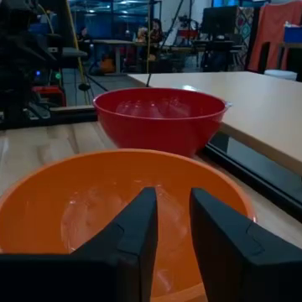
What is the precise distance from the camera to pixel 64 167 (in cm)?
30.2

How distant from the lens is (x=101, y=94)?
0.56m

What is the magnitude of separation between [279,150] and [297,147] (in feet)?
0.15

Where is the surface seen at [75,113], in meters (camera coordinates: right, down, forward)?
(-0.215, -0.107, 0.775)

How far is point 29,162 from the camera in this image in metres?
0.51

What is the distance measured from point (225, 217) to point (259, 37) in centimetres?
446.7

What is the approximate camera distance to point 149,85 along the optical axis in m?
1.07

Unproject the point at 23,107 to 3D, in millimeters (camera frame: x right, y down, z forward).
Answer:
(-325, -112, 687)

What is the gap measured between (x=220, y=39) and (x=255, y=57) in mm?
590

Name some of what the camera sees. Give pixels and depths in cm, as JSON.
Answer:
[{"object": "orange bowl", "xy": [77, 197], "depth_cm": 31.2}]

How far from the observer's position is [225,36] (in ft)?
13.57

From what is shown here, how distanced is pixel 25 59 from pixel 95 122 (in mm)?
274

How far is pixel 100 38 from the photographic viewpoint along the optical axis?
5051 millimetres

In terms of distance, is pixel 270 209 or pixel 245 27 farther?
pixel 245 27

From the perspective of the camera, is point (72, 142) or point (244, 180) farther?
point (72, 142)

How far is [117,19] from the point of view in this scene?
5015 mm

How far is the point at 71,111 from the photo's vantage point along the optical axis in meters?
0.78
